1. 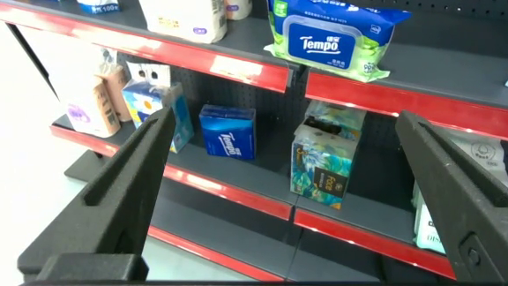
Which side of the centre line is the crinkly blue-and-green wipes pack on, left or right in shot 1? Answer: Right
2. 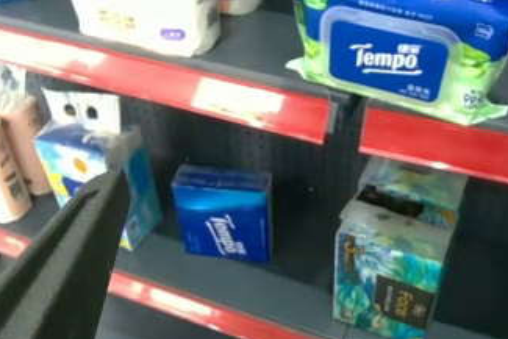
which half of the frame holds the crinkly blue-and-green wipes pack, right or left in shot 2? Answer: Right
